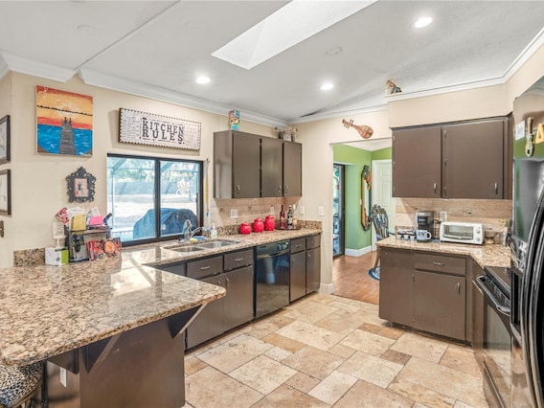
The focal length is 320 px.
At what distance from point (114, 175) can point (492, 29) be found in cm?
363

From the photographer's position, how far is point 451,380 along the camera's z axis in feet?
8.65

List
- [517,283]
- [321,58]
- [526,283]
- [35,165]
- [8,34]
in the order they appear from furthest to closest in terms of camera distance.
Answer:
[321,58]
[35,165]
[8,34]
[517,283]
[526,283]

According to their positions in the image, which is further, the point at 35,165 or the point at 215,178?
the point at 215,178

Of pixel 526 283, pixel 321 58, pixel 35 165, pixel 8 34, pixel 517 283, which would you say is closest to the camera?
pixel 526 283

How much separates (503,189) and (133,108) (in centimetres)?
377

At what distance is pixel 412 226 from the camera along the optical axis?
4.05 metres

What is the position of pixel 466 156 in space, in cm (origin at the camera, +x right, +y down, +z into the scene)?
(204, -50, 345)

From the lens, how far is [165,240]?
3.67 meters

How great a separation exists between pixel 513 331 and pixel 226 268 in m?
2.43

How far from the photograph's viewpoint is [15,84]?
2.47m

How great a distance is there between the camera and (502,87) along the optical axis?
3341mm

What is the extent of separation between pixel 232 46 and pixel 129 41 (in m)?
0.92

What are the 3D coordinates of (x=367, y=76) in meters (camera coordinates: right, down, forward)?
(1.06, -1.43, 3.67)

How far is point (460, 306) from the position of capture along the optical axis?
318cm

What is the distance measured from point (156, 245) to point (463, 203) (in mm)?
3461

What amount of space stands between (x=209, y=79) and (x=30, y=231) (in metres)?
2.11

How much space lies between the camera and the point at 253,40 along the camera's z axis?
305 centimetres

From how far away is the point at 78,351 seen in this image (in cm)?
141

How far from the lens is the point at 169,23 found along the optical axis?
2.30m

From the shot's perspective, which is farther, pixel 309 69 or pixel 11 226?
pixel 309 69

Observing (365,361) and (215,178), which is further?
(215,178)

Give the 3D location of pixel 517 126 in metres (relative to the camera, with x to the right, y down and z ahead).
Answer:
(1.19, -0.37, 1.60)
